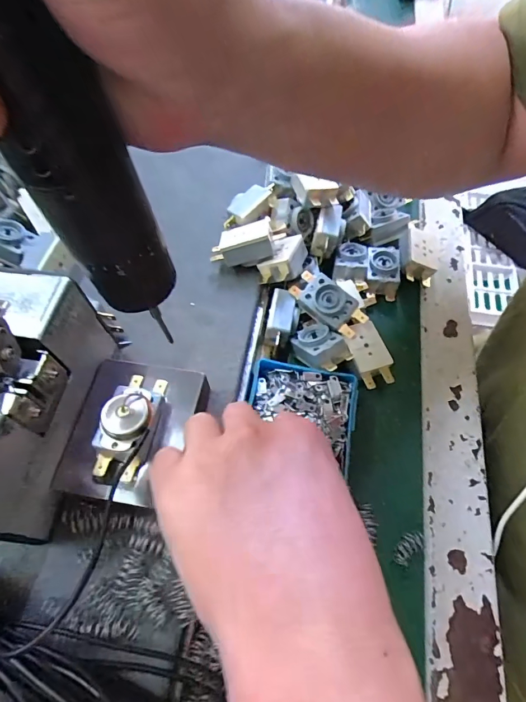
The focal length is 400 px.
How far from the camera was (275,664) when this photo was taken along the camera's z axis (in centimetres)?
11.3

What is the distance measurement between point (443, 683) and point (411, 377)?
0.594ft

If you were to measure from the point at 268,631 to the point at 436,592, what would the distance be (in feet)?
0.526

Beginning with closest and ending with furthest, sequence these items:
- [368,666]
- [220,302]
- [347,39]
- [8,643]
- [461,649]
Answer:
[368,666] < [347,39] < [8,643] < [461,649] < [220,302]

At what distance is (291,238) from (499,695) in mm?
304

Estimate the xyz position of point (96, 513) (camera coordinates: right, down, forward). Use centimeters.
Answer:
(-9.3, 9.0, 22.5)

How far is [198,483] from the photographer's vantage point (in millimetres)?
160

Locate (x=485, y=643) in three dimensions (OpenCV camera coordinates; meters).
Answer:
(0.122, 0.160, 0.222)

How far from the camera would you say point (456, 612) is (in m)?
0.229

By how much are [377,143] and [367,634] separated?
0.652 ft

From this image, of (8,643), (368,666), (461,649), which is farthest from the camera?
(461,649)

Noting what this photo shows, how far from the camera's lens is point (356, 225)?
1.123 feet

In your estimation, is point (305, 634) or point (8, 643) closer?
point (305, 634)

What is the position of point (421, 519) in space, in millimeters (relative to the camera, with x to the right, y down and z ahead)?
(99, 105, 252)

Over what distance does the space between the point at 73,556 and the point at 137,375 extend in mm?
105

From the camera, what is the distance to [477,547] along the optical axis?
245 mm

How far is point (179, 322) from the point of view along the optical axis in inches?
11.59

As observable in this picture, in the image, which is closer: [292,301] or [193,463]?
[193,463]

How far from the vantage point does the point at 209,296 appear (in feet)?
1.012

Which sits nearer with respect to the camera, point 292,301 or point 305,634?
point 305,634

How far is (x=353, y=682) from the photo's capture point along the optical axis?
4.31 inches

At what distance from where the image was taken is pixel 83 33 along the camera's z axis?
94 mm

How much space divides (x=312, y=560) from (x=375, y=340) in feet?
0.626
